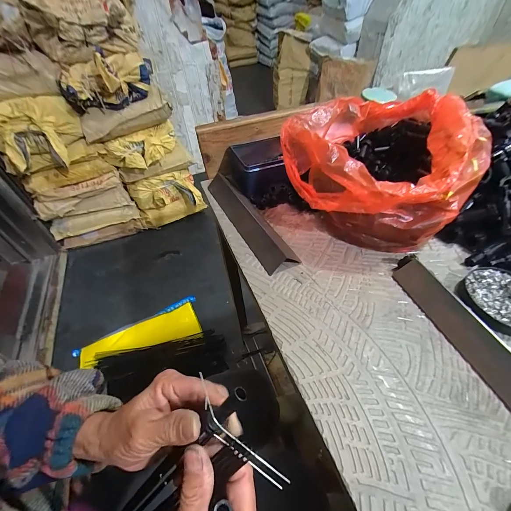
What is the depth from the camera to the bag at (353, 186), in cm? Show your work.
Edge pixels: (283, 157), (491, 157)
True size parallel to the image plane ≈ 31.8 cm
Size in the image = 491 - 283 = 208 px
Focal length ≈ 250 px
Distance = focal length × true size / size in the image = 250 × 31.8 / 208 = 38.2 cm
